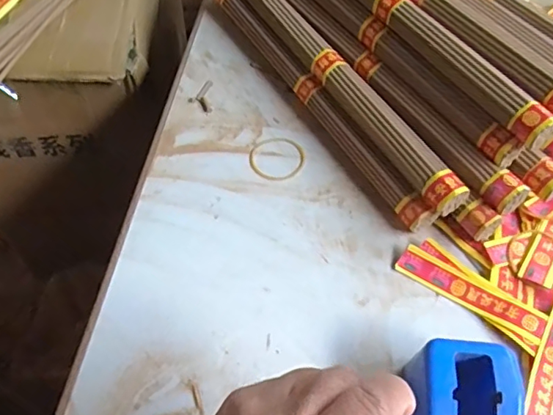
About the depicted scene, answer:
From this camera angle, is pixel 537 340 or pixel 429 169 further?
pixel 429 169

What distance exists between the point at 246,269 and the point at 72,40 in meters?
0.34

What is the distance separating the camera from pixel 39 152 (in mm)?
617

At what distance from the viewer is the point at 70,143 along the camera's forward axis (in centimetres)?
61.4

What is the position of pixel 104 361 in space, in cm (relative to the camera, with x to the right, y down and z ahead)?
(-11.0, 9.9, 33.3)

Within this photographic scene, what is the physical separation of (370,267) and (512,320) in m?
0.10

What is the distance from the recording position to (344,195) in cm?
41.1

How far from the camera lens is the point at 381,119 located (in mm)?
406

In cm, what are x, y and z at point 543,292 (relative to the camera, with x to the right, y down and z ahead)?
(18.4, 5.9, 35.8)

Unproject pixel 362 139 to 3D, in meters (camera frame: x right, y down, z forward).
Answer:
(0.069, -0.055, 0.418)

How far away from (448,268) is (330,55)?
0.20 meters

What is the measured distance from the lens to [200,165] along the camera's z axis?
42.4 cm

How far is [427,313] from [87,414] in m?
0.23

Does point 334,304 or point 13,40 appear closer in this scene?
point 334,304

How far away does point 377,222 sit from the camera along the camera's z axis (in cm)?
39.8

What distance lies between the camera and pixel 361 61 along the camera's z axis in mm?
434

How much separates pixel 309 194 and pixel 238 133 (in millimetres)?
86

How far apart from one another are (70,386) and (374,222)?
238mm

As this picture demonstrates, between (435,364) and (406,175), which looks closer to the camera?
(435,364)

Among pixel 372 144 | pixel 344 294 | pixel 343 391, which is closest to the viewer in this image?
pixel 343 391

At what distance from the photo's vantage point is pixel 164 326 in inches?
13.74

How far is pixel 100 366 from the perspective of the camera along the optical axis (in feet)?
1.09

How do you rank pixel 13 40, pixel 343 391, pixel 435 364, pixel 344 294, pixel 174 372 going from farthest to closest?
pixel 13 40 > pixel 344 294 > pixel 174 372 > pixel 435 364 > pixel 343 391
